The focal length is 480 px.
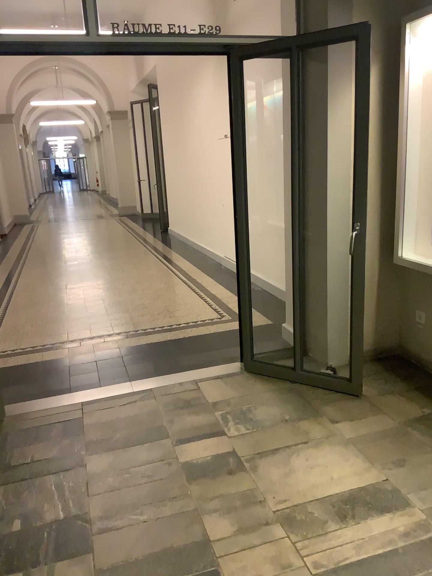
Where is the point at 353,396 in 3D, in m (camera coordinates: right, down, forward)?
(0.86, 0.71, 2.97)

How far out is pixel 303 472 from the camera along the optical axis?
2.29 metres

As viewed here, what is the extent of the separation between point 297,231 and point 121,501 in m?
1.82

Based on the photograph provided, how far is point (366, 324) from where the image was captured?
2.92m

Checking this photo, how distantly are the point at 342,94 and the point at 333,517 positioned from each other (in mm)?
2330

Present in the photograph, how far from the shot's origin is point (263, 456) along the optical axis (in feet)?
7.96

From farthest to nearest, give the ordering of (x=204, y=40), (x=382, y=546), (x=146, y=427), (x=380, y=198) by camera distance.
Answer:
1. (x=380, y=198)
2. (x=204, y=40)
3. (x=146, y=427)
4. (x=382, y=546)

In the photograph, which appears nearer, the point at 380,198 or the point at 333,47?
the point at 333,47

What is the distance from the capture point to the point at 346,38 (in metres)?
2.63

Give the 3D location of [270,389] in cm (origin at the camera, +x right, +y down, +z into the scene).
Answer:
(36, 70, 313)

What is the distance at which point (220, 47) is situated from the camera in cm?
290

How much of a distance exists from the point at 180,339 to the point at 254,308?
30.9 inches

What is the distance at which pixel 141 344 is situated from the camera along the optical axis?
4.03m

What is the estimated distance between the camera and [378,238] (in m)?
3.35

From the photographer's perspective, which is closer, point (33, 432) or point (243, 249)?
point (33, 432)

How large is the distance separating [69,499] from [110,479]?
0.67ft

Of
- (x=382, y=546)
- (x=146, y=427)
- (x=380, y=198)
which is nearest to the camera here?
(x=382, y=546)

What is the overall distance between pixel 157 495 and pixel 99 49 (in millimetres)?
2455

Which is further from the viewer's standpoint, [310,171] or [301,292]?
[301,292]

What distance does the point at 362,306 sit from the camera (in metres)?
2.84

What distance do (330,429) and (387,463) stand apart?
14.7 inches

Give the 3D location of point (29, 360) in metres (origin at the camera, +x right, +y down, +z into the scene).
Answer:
(-1.48, 0.62, 3.81)

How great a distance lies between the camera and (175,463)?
2402mm
